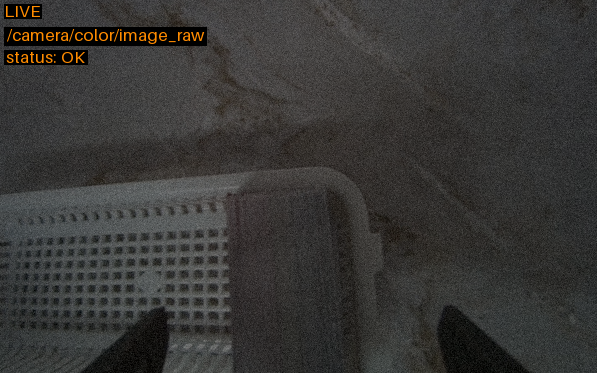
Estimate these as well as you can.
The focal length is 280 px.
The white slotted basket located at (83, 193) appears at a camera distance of 15.1 cm.
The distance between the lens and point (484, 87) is 14.8 cm.
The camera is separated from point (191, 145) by 18.6 cm.
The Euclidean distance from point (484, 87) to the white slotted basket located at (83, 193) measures 22.3 cm.
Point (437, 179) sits 15.1 cm from the camera.
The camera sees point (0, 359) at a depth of 20.3 cm.
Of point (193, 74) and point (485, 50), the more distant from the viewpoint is point (193, 74).
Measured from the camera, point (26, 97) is 22.1 cm away.
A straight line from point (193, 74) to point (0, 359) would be 22.5 cm long.
